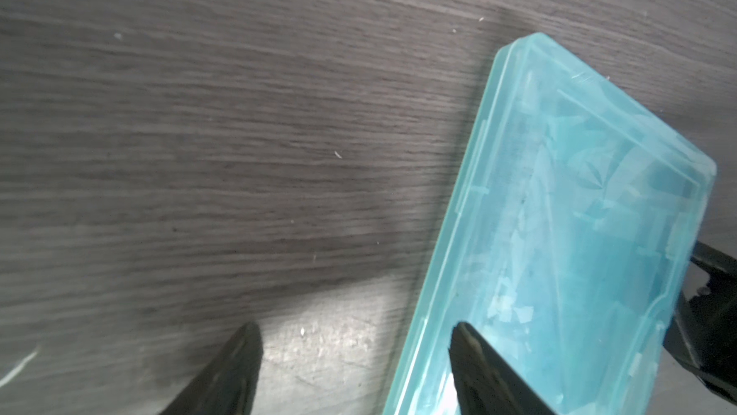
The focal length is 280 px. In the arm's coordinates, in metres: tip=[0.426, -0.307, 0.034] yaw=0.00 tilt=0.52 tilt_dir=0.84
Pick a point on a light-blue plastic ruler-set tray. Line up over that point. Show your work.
Light-blue plastic ruler-set tray: pixel (568, 234)
Spot straight below the gripper: (336, 322)
Error right in the image ≈ 0.116 m
Error up in the image ≈ 0.024 m
Image right, in the arm's axes = (cos(yaw), sin(yaw)) = (cos(0.00), sin(0.00)) = (1.000, 0.000)
Image up, in the arm's axes = (-sin(yaw), cos(yaw)) = (0.000, 1.000)
Move = error right × image right + error up × image up = 0.116 × (1.000, 0.000) + 0.024 × (0.000, 1.000) = (0.116, 0.024) m
Goal = tip + move = (0.426, -0.307) + (0.116, 0.024) = (0.542, -0.283) m
Length of the move = √(0.116² + 0.024²) = 0.118 m
Lined up to begin with (within 0.02 m)? 0.118 ≥ 0.02, so no
